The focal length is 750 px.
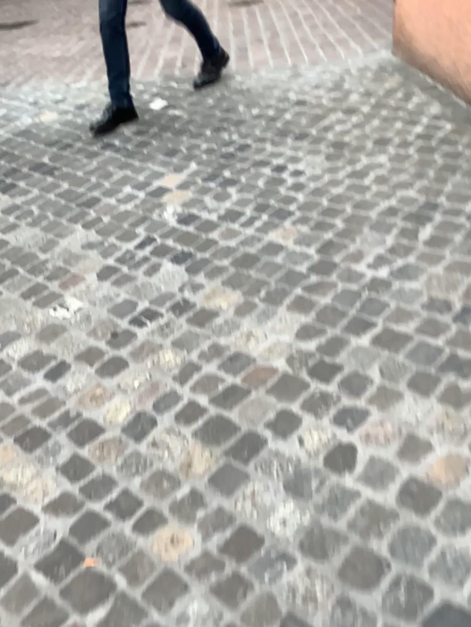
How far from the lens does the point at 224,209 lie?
2.85 meters

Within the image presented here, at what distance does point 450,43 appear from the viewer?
344 centimetres

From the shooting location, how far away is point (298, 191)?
112 inches

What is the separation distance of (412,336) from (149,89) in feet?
8.11

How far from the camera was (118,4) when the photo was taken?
376cm

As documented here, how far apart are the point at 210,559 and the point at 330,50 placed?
323cm

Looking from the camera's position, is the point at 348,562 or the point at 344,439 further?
the point at 344,439

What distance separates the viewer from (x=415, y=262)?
2.37 meters

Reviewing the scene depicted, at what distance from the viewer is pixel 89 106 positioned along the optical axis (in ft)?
13.0

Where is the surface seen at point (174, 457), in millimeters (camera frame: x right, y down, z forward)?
(-153, 363, 1894)

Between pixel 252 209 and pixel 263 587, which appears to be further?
pixel 252 209

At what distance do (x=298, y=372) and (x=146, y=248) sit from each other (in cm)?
91

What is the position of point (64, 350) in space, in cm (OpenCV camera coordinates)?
(-53, 12, 233)

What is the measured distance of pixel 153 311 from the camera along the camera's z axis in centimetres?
241

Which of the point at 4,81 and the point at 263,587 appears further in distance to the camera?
the point at 4,81

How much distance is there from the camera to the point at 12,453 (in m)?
2.00

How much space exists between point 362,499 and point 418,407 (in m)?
0.32

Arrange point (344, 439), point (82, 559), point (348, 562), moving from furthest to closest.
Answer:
1. point (344, 439)
2. point (82, 559)
3. point (348, 562)

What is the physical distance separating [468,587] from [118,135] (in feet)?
8.90

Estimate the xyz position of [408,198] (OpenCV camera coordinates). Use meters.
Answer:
(0.62, -0.41, 2.69)

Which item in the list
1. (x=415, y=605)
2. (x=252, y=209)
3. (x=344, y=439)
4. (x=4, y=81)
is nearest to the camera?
(x=415, y=605)

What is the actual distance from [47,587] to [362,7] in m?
4.15

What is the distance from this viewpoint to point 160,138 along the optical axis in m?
3.46
